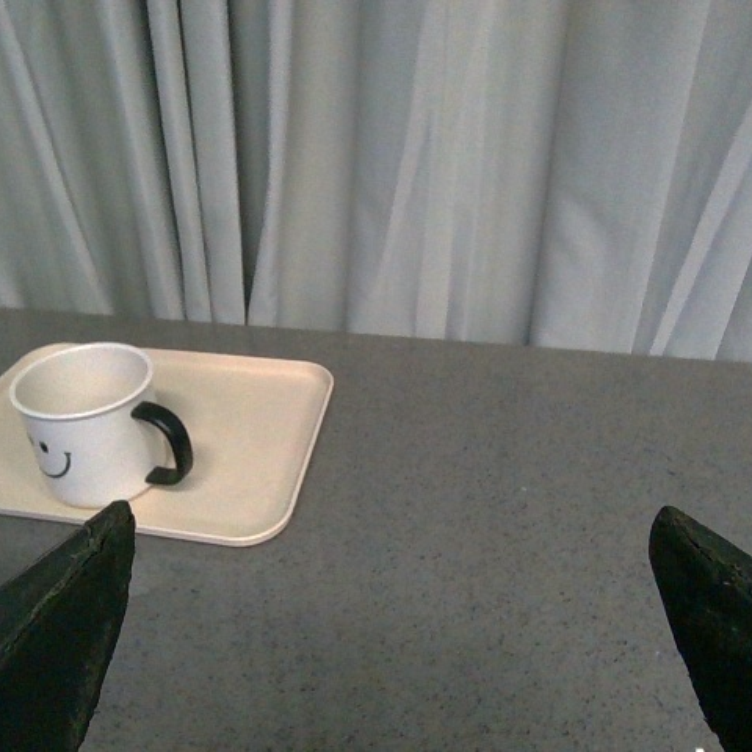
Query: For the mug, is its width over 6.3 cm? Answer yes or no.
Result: yes
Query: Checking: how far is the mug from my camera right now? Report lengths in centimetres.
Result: 40.2 cm
